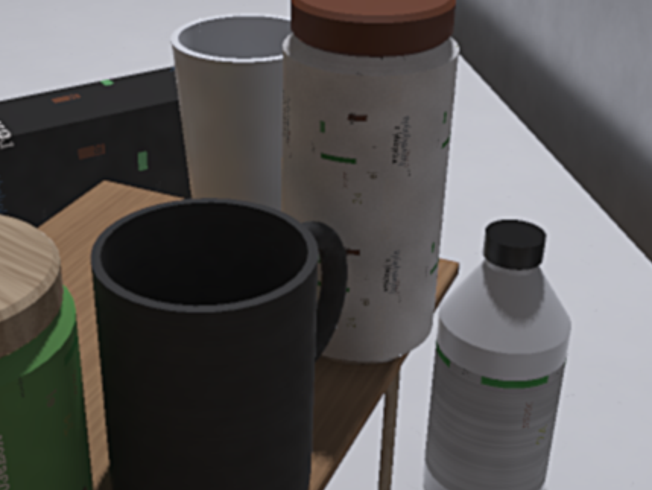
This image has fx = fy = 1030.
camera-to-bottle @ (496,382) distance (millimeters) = 534
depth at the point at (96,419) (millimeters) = 386
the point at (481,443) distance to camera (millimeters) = 554
